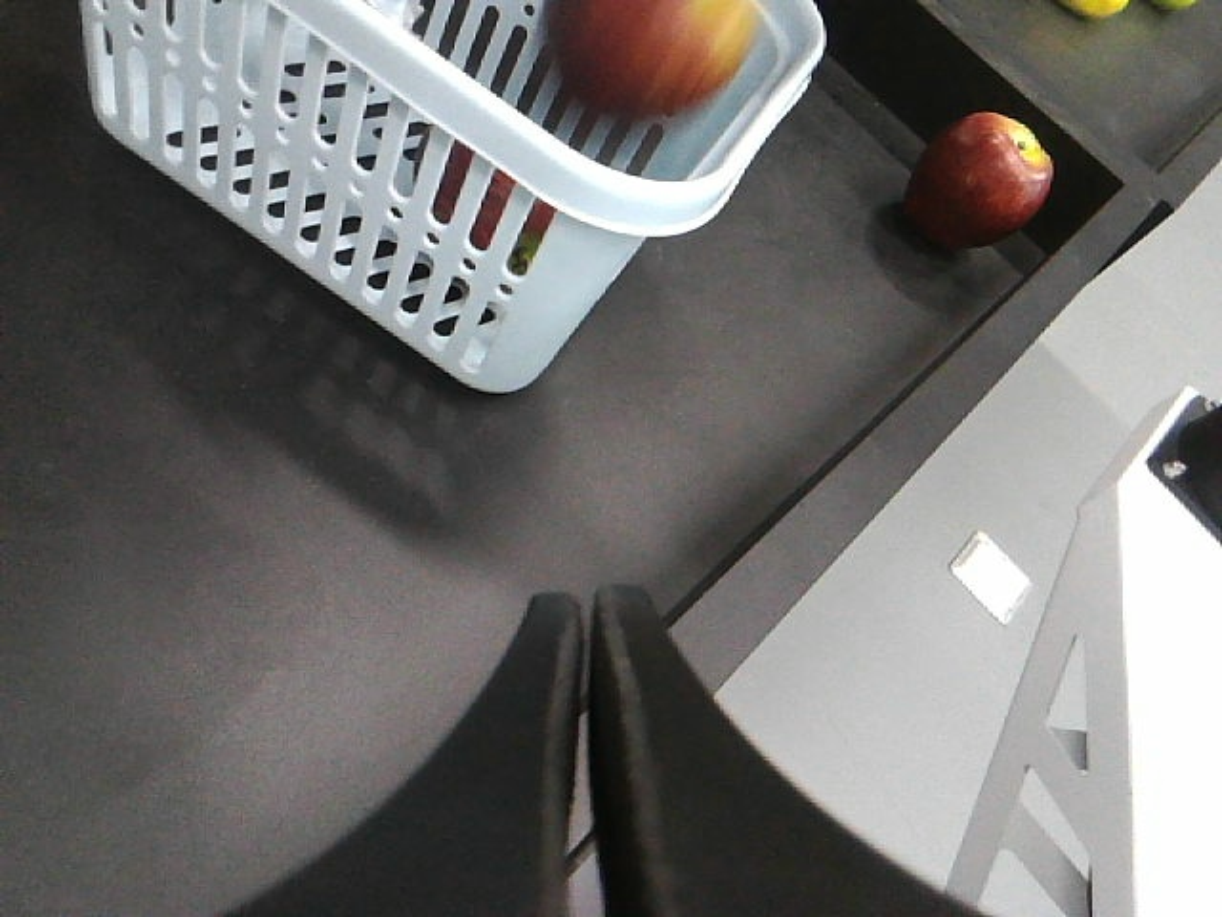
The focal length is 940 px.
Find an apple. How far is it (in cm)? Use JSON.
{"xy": [982, 176], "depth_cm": 56.2}
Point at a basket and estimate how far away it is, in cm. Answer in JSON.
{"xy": [401, 144], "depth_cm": 31.5}
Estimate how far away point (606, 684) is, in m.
0.095
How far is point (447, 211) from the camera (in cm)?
36.2
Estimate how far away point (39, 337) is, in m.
0.343
